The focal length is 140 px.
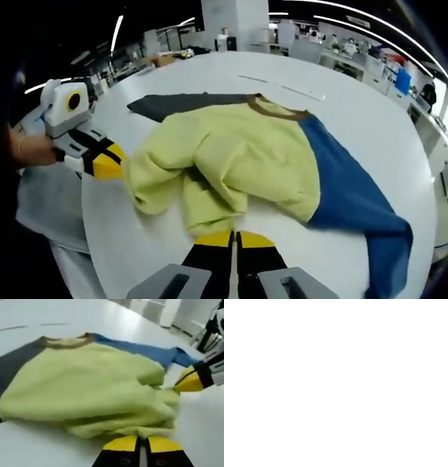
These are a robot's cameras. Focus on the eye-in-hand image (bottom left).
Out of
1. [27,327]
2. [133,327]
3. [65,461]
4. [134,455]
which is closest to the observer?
[134,455]

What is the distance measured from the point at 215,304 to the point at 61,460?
16.705 ft

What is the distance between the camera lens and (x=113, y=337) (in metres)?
0.393

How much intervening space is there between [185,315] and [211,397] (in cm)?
505.8

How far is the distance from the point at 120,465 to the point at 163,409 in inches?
3.13

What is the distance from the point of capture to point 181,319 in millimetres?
4281

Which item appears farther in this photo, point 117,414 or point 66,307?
point 66,307

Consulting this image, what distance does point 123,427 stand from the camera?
141mm

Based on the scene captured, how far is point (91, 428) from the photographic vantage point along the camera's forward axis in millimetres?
138

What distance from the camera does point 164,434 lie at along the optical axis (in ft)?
0.427

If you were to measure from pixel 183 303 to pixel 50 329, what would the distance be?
17.201 feet

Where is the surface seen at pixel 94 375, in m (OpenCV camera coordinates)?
(-0.022, -0.009, 0.172)

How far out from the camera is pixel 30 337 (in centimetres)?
30.0

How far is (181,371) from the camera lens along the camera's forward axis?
327 millimetres

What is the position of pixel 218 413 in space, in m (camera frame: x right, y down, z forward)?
(0.206, 0.065, 0.223)

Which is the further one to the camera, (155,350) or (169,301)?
(169,301)

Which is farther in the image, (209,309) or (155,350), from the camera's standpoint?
(209,309)

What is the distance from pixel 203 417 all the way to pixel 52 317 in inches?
20.35

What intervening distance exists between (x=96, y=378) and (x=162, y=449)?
11.0cm

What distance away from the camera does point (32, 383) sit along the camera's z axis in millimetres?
172

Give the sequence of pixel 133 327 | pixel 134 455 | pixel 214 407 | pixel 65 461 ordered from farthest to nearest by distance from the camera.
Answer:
1. pixel 133 327
2. pixel 214 407
3. pixel 65 461
4. pixel 134 455

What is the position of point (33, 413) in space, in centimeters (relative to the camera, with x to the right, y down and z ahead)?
(-8.8, 3.4, 14.0)

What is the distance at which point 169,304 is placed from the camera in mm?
3635
